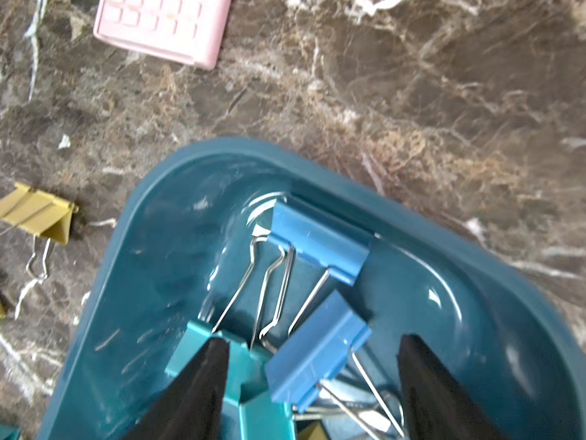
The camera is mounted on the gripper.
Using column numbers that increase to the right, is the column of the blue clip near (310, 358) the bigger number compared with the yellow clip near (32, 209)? Yes
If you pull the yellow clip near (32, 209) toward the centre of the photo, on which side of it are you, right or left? Right
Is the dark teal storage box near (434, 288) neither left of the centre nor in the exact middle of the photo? Yes
